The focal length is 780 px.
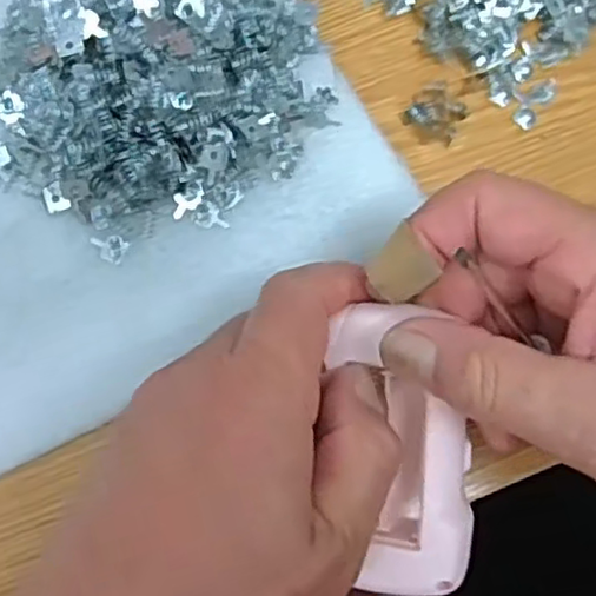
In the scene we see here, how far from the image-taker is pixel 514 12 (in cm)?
32.0

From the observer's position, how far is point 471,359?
0.699 ft

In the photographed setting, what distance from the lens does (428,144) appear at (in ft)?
1.035

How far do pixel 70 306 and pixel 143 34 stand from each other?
0.103 meters

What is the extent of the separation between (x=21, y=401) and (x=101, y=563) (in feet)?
0.310

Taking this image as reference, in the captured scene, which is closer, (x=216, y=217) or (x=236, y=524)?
(x=236, y=524)

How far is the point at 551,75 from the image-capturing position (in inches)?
12.88

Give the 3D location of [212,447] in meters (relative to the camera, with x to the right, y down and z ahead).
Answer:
(-0.022, 0.037, 0.200)

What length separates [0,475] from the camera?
26.8 centimetres

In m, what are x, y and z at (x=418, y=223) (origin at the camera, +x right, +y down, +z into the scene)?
(0.035, -0.023, 0.235)

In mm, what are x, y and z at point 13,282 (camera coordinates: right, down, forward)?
(-105, -6, 279)

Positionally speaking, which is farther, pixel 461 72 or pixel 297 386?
pixel 461 72

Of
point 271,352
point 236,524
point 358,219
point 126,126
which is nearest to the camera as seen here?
point 236,524

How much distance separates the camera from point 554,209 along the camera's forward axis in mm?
218

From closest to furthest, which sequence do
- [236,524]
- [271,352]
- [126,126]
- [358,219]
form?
1. [236,524]
2. [271,352]
3. [126,126]
4. [358,219]

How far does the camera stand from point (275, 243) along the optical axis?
0.959 feet

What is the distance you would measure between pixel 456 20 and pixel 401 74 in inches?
1.27

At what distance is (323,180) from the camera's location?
0.980ft

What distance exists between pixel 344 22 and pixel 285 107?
0.060 metres

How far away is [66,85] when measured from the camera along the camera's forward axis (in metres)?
0.269

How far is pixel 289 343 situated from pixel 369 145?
0.114 metres

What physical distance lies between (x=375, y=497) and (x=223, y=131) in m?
0.136

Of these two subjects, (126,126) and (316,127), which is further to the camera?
(316,127)
